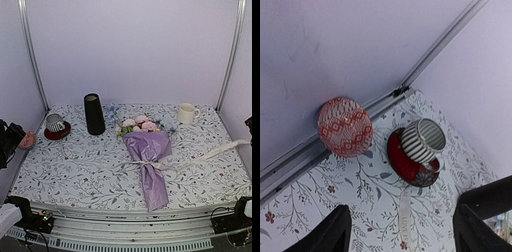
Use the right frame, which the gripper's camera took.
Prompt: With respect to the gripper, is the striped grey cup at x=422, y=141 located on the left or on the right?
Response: Right.

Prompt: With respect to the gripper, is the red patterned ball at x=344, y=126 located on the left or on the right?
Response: Left.

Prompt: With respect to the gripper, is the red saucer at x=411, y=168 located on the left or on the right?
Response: Right.

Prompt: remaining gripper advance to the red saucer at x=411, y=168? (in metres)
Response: Around 0.267 metres.

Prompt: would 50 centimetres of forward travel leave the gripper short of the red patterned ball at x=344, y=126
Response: No.

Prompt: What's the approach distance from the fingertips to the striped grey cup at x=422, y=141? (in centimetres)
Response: Around 26.0 centimetres.

